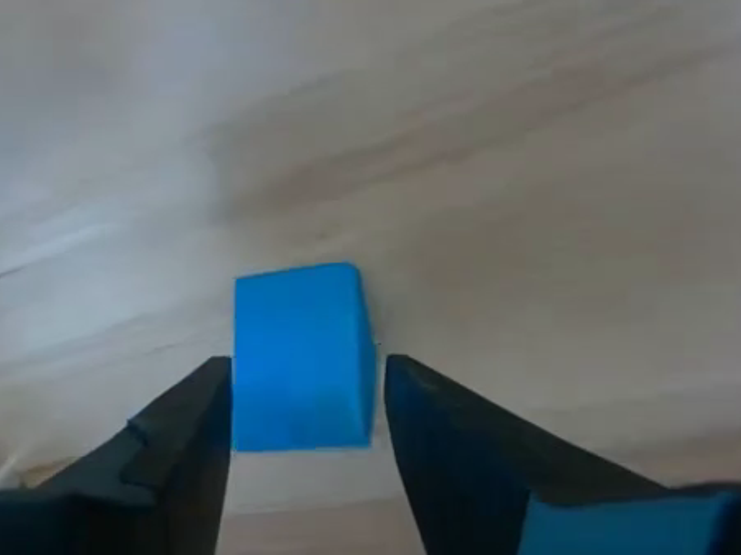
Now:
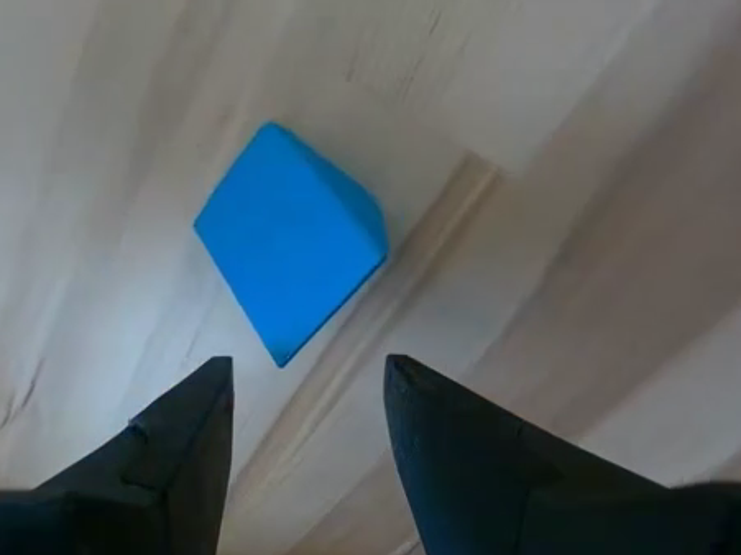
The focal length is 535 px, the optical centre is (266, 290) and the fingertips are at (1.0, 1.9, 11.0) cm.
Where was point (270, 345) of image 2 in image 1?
[239, 431]
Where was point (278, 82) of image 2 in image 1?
[384, 246]
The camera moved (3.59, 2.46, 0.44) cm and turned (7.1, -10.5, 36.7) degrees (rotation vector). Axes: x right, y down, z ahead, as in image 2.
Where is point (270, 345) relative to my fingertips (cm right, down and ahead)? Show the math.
Same point in image 1: (239, 431)
Lens distortion: small
Corrected for the turn = (239, 431) rotated by (-7.1, 10.5, -36.7) degrees = (449, 460)
Disparity in x = 449 - 270 = 179 px
Pixels from centre = 449 - 266 = 183 px
Depth = (focal length * move right - pixels from centre * move ahead) / disparity = (535 * 3.59 - 183 * 0.44) / 179 = (1920.65 - 80.52) / 179 = 1840.13 / 179 = 10.3 cm
Right of the camera = (x - centre x) * depth / focal length = (270 - 266) * 10.3 / 535 = 0.1 cm
Down from the camera = (y - centre y) * depth / focal length = (345 - 290) * 10.3 / 535 = 1.1 cm
From the fingertips = (right, down, depth) - fingertips = (0.1, 1.1, 10.3) - (1.0, 1.9, 11.0) = (-0.9, -0.8, -0.7) cm
If I closed now, would that point be between the fingertips? maybe
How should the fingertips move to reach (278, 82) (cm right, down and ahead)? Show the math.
Same point in image 1: (384, 246)
Lens distortion: small
Corrected for the turn = (384, 246) rotated by (-7.1, 10.5, -36.7) degrees = (451, 212)
Disparity in x = 451 - 278 = 173 px
Pixels from centre = 451 - 266 = 185 px
Depth = (focal length * move right - pixels from centre * move ahead) / disparity = (535 * 3.59 - 185 * 0.44) / 173 = (1920.65 - 81.4) / 173 = 1839.25 / 173 = 10.6 cm
Right of the camera = (x - centre x) * depth / focal length = (278 - 266) * 10.6 / 535 = 0.2 cm
Down from the camera = (y - centre y) * depth / focal length = (82 - 290) * 10.6 / 535 = -4.1 cm
From the fingertips = (right, down, depth) - fingertips = (0.2, -4.1, 10.6) - (1.0, 1.9, 11.0) = (-0.8, -6.0, -0.4) cm
If I closed now, would that point be between the fingertips? no
